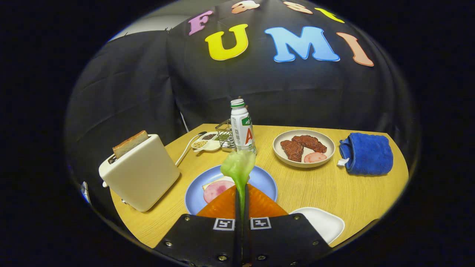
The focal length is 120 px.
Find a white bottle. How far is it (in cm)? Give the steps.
Pixel: (243, 128)
Edge pixels: (231, 128), (252, 125)
Size in the image = √((252 − 231)² + (128 − 125)²) = 21 px
Physical size ≈ 6.0 cm
Distance from the camera = focal length × physical size / size in the image = 120 × 6.0 / 21 = 34.3 cm
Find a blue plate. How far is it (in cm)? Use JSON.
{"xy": [265, 180], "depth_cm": 26.6}
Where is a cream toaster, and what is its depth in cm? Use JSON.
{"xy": [143, 174], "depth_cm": 20.9}
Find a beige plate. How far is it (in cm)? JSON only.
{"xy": [326, 146], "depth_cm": 34.1}
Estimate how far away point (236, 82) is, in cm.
63.6
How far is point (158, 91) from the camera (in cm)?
77.5
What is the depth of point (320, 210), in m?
0.156
